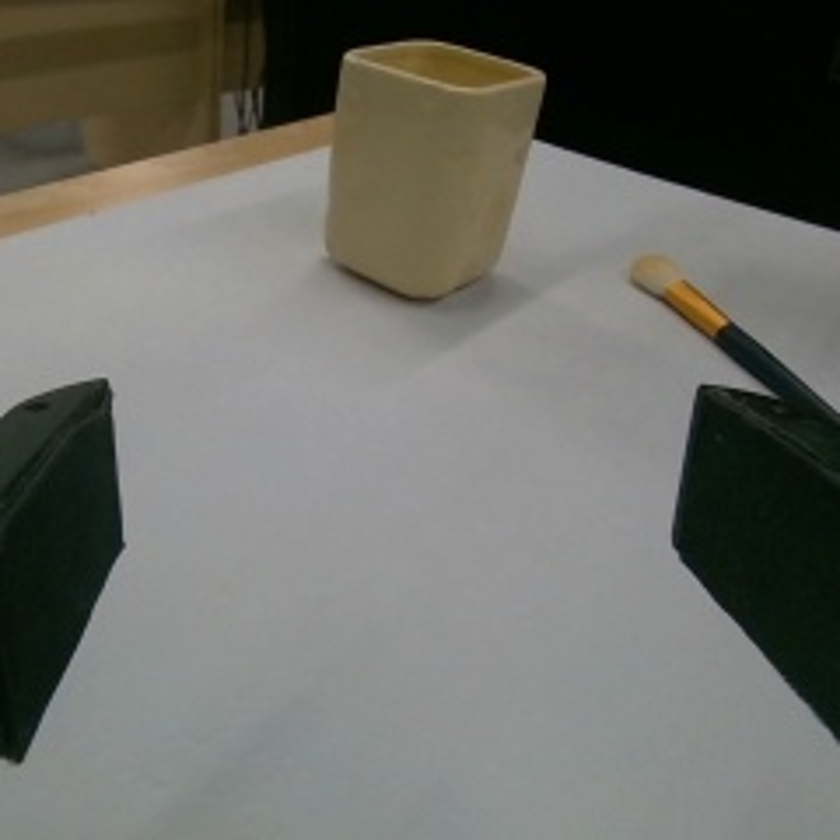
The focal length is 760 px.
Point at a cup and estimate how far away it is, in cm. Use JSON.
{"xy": [435, 162], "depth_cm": 35.8}
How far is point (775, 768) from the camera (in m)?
0.210
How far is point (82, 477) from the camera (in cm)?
9.1
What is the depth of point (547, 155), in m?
0.616
